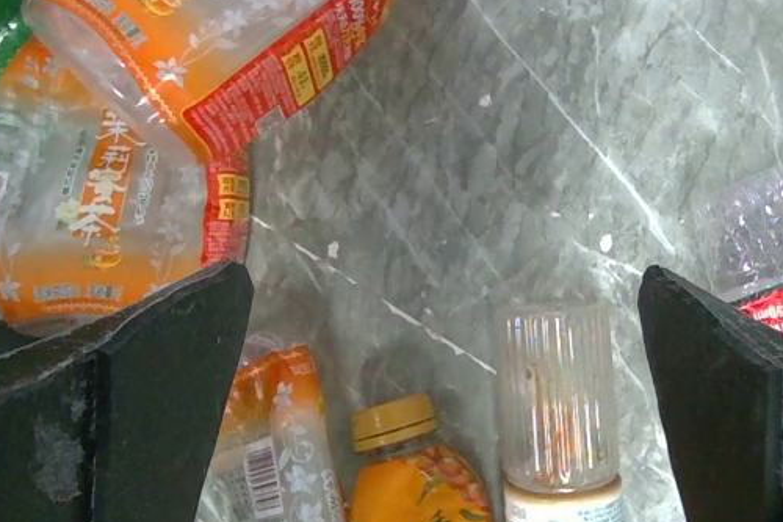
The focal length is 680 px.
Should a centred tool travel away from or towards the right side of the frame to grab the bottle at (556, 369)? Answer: towards
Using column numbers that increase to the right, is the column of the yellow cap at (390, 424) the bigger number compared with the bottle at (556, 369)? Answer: no
